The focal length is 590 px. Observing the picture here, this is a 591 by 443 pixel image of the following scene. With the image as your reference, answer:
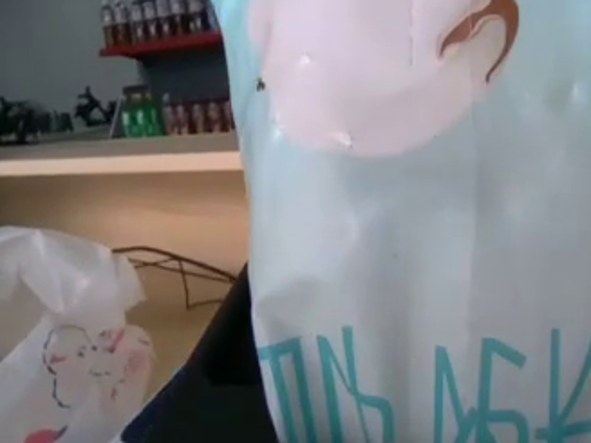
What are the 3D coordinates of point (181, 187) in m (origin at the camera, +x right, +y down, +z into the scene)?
(-0.136, -0.041, 0.771)

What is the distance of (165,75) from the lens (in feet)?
8.31

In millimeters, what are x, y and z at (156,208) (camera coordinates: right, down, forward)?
(-175, -15, 814)

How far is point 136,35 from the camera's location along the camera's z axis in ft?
7.56

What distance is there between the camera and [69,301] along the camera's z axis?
0.52 metres

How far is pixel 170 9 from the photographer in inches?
88.41

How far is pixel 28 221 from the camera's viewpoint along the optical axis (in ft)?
3.29

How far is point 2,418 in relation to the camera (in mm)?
403

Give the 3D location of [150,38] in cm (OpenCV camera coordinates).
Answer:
(-50.9, -65.9, 228.0)

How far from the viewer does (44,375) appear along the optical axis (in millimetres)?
442

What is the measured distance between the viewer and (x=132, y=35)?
2.31 m

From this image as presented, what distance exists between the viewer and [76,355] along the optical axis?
0.49m
